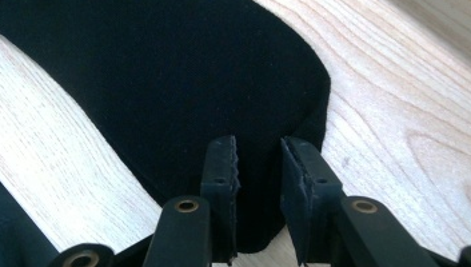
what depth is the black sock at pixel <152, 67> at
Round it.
It's about 0.11 m away.

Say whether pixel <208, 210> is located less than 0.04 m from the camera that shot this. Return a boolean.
false

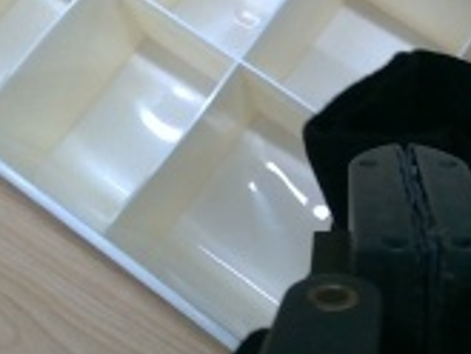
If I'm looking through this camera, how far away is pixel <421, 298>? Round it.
0.07 m.

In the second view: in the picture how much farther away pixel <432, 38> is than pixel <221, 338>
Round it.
0.08 m behind.

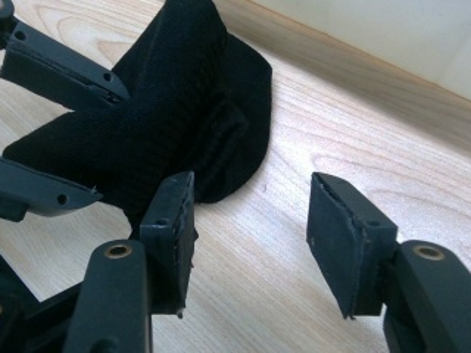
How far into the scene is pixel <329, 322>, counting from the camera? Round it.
The depth is 0.13 m.

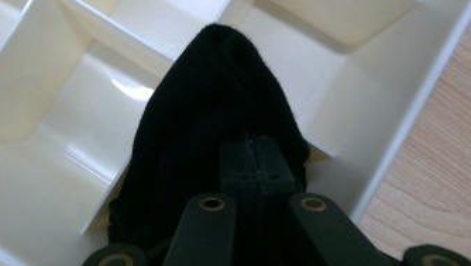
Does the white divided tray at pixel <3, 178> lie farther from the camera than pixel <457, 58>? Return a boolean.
false

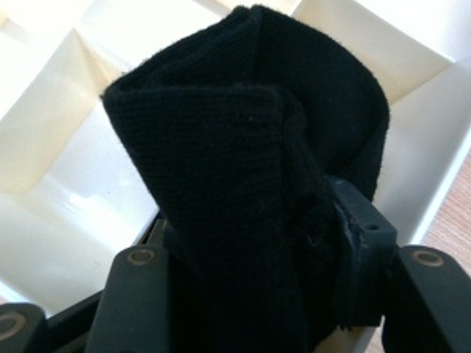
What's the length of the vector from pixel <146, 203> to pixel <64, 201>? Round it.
I get 0.03 m.

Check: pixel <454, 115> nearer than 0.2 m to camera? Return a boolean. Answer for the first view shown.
true

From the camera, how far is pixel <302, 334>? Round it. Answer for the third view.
Maybe 0.13 m.

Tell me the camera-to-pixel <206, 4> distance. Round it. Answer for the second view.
Depth: 0.26 m.

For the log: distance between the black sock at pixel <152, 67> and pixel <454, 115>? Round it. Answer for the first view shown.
Best guess: 0.12 m.

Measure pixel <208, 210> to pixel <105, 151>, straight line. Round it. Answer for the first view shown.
Approximately 0.07 m.

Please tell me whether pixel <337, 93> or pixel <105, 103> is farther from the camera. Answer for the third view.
The farther one is pixel <337, 93>.

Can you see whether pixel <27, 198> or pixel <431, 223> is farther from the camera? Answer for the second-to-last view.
I'd go with pixel <431, 223>.

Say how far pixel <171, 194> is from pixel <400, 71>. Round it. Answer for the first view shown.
About 0.10 m.

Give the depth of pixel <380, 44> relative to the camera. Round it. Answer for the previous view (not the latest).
It's roughly 0.13 m from the lens.

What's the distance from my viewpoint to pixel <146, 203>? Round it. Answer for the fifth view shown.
0.15 m, roughly.

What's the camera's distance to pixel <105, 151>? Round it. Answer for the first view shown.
Around 0.12 m.

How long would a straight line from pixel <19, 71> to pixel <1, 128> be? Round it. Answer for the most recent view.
Just about 0.06 m.

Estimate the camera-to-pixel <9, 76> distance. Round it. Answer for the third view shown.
I'd say 0.10 m.

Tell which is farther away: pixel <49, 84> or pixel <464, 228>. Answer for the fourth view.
Pixel <464, 228> is farther.

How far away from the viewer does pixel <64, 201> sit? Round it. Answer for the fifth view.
Estimated at 0.15 m.

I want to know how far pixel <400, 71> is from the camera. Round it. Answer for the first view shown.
Roughly 0.12 m.

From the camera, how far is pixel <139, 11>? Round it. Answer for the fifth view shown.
Pixel <139, 11> sits about 0.14 m away.

